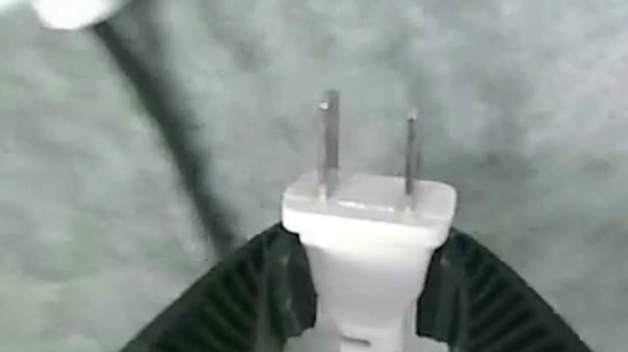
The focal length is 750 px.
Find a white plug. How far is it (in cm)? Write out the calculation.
Position in the image: (369, 228)
Edges: (287, 229), (425, 272)
Size in pixels = sqrt((425 - 287)^2 + (272 - 229)^2) = 145 px
Physical size: about 2.3 cm
Distance from the camera = focal length * physical size / size in pixels = 750 * 2.3 / 145 = 11.9 cm
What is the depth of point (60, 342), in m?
0.165
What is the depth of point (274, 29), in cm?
11.9
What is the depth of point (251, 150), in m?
0.132
